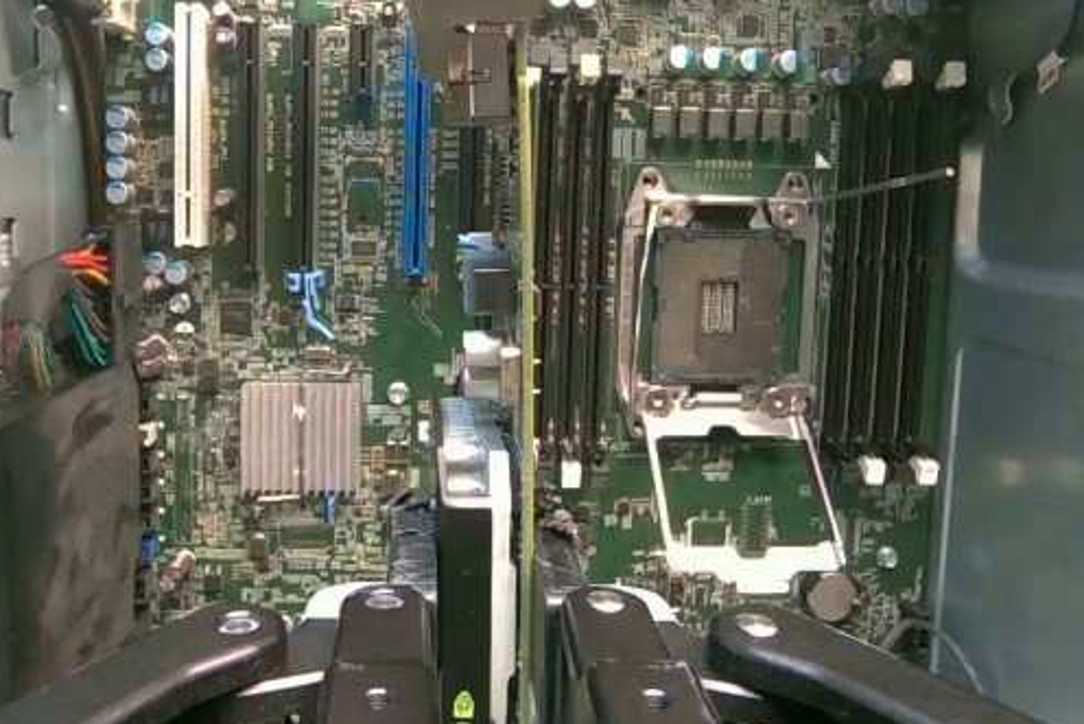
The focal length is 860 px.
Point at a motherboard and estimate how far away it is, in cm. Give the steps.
Location: (741, 68)
Edge pixels: (143, 231), (947, 253)
Apparent size = √((947 − 143)² + (253 − 231)²) = 804 px
True size ≈ 30.6 cm
Depth = focal length × true size / apparent size = 860 × 30.6 / 804 = 32.7 cm
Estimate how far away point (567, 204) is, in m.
0.322
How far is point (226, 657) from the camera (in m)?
0.091
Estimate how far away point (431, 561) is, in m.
0.129
